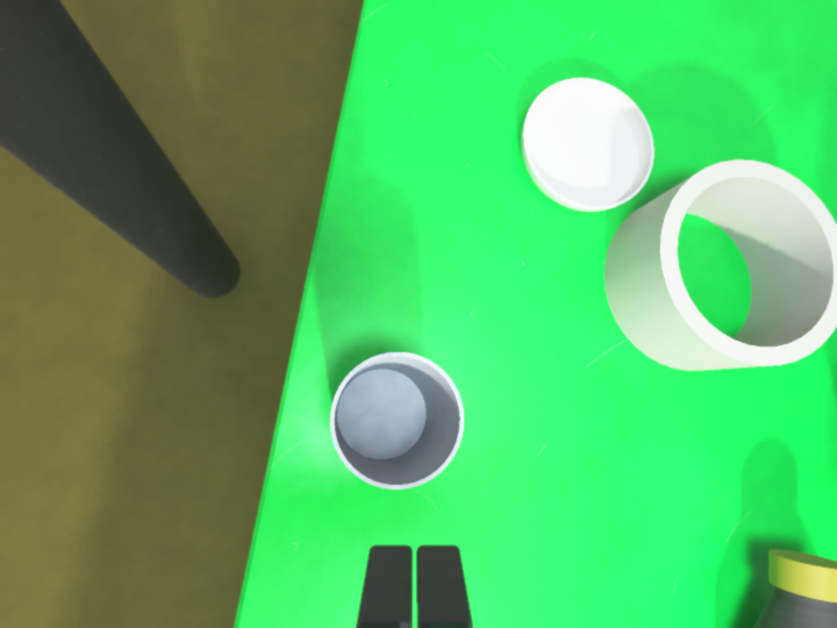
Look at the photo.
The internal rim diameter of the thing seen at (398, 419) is 4.4 cm.
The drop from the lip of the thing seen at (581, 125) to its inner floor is 0.9 cm.
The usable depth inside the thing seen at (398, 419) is 5.9 cm.
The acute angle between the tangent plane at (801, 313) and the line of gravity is 0°.
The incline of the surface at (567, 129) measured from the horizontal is 0°.
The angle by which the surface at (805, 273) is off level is 90°.
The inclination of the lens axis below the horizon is 78°.
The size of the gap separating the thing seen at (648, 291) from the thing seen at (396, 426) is 10.3 cm.
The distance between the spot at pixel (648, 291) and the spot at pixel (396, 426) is 12.7 cm.
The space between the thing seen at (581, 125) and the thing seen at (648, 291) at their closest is 0.7 cm.
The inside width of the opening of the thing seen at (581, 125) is 6.7 cm.
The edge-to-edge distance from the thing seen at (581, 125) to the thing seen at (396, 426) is 11.2 cm.
